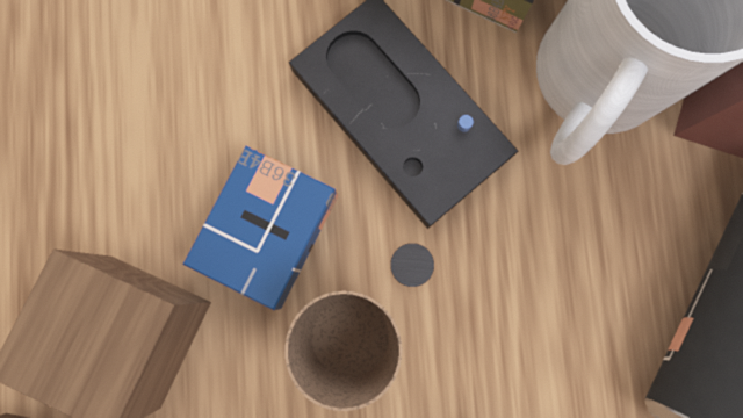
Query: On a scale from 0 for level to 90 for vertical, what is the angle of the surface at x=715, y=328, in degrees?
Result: 58°
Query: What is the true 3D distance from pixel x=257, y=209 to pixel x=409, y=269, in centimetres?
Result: 7.9 centimeters
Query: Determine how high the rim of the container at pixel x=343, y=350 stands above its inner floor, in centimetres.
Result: 6.2 centimeters
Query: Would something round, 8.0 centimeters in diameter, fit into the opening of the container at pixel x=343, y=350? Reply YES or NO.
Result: NO
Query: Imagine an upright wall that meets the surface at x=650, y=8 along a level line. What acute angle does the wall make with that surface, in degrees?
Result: 0°
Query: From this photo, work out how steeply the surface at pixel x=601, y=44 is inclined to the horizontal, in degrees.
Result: 90°
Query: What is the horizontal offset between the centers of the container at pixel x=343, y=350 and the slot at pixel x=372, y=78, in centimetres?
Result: 12.5 centimeters
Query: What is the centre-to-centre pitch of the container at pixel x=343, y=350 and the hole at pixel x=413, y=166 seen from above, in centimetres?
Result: 8.6 centimeters
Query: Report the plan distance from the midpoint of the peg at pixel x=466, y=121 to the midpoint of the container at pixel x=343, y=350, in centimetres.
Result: 11.5 centimeters
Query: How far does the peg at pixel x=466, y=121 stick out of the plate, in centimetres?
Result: 0.6 centimeters
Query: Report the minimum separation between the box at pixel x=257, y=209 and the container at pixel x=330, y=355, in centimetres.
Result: 1.5 centimeters
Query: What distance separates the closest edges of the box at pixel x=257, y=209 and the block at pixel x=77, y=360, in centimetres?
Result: 1.2 centimeters
